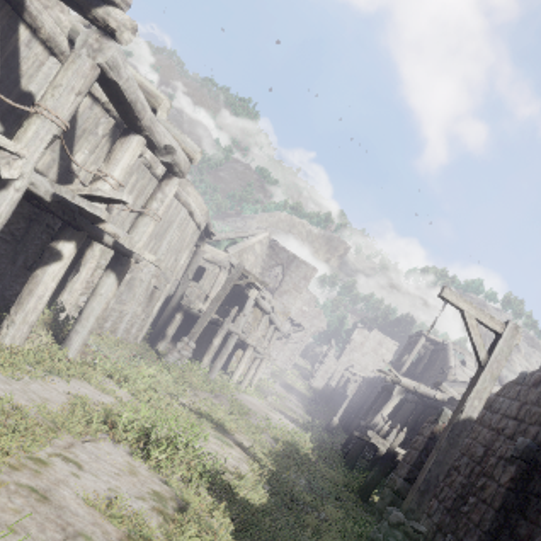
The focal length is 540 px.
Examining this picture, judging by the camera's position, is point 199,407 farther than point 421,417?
No

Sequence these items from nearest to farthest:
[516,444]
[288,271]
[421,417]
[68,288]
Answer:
[516,444]
[68,288]
[421,417]
[288,271]

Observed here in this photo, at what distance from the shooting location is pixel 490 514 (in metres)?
9.25

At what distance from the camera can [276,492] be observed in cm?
1077

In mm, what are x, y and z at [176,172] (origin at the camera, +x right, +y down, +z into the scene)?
(-1966, -2131, 12637)

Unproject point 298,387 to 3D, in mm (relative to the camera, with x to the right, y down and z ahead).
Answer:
(3600, 13453, 62061)

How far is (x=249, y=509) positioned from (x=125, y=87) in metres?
6.87

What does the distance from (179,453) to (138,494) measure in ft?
4.55

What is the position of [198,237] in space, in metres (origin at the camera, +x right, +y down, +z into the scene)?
(-2.71, -1.28, 22.76)

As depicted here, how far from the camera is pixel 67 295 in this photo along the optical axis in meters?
15.9

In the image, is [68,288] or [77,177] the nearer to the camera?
[77,177]

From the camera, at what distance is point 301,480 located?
13.1 m

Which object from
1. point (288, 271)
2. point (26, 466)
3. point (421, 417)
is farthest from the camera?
point (288, 271)

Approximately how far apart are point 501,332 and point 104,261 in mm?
11702

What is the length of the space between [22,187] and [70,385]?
3136 millimetres

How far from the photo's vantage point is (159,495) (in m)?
6.52

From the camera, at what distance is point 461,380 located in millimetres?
36131

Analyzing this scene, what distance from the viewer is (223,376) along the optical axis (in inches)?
1369

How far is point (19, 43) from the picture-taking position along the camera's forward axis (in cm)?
1027

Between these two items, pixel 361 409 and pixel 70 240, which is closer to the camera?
pixel 70 240

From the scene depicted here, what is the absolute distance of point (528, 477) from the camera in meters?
9.15

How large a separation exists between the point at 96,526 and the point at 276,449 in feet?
31.5

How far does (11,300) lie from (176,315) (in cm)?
1339
